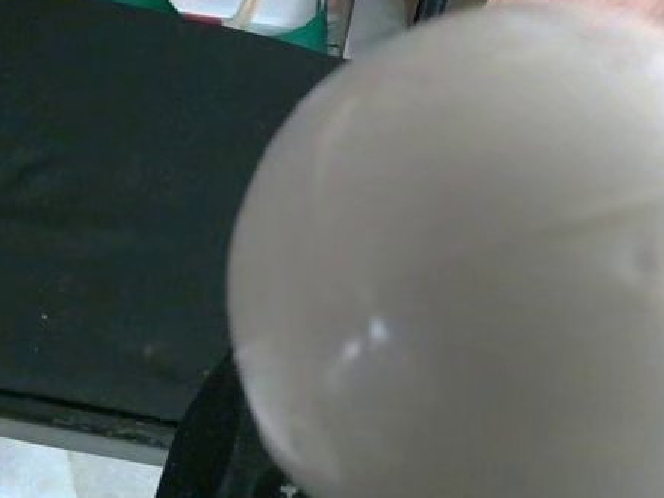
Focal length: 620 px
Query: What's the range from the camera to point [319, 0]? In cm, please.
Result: That's 87.9 cm.
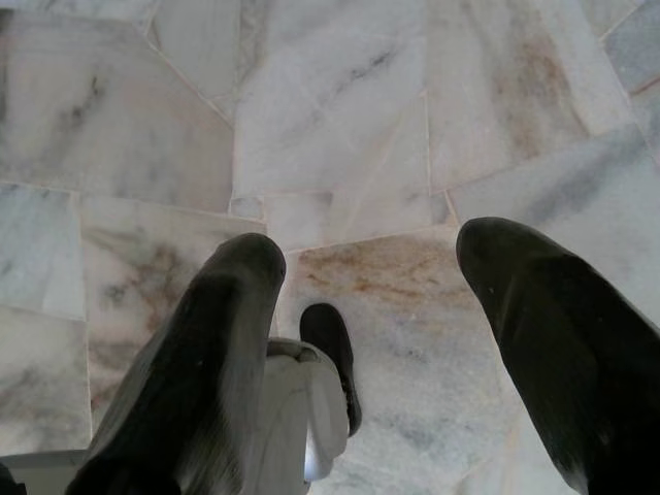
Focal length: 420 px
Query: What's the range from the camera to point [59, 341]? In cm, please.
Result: That's 68.1 cm.
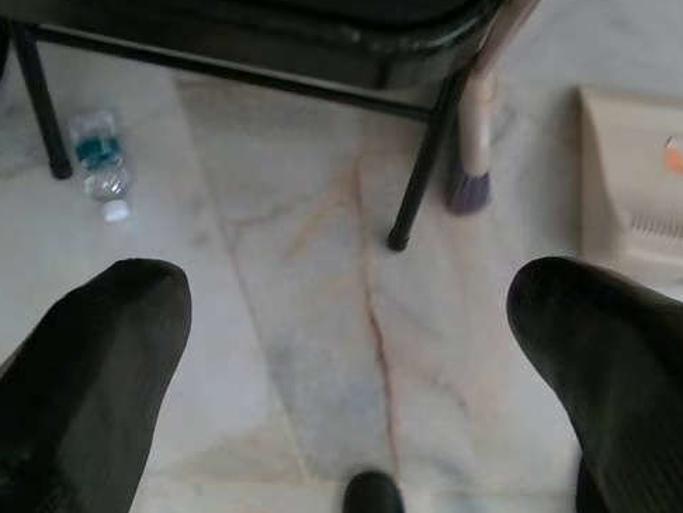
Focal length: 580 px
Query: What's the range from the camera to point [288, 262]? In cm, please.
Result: That's 69.4 cm.
